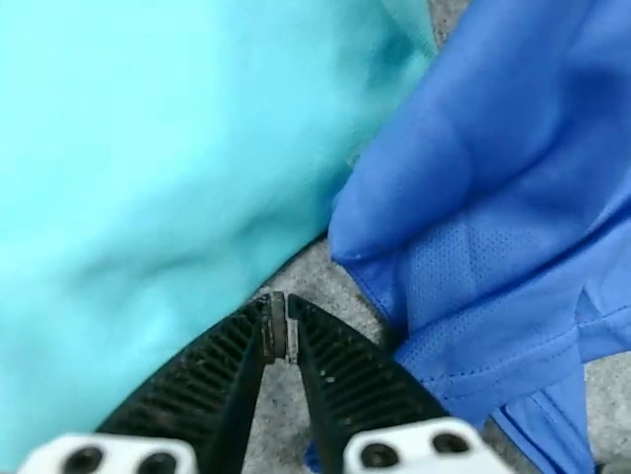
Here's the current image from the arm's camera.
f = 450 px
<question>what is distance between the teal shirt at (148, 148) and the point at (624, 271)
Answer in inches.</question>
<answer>Around 6.2 inches, point to point.</answer>
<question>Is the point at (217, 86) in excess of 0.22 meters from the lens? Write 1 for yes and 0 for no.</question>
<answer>0</answer>
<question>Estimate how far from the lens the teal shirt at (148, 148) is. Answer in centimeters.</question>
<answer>Approximately 12.9 centimeters.</answer>
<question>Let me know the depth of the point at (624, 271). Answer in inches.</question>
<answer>I'd estimate 5.9 inches.</answer>
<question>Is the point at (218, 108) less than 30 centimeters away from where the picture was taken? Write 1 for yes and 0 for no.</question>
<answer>1</answer>
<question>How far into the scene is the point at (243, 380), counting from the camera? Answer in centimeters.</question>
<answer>The camera is 9.9 centimeters from the point at (243, 380).</answer>
